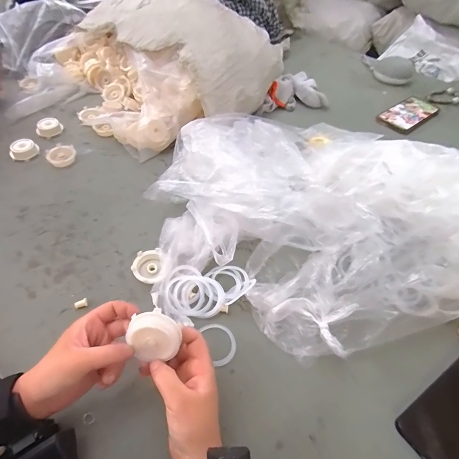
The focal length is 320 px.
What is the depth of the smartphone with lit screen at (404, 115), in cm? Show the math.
Opposite edges: (377, 118), (438, 109)
Actual size ~ 14.6 cm
Size in the image = sqrt((438 - 377)**2 + (118 - 109)**2) = 62 px
Depth = focal length * actual size / size in the image = 320 * 14.6 / 62 = 75.4 cm
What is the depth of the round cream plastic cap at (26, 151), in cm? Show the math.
Opposite edges: (9, 150), (40, 150)
Actual size ~ 6.1 cm
Size in the image = 40 - 9 = 31 px
Depth = focal length * actual size / size in the image = 320 * 6.1 / 31 = 63.0 cm
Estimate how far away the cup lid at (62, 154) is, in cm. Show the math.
Opposite edges: (45, 155), (75, 155)
Actual size ~ 6.1 cm
Size in the image = 75 - 45 = 30 px
Depth = focal length * actual size / size in the image = 320 * 6.1 / 30 = 65.1 cm
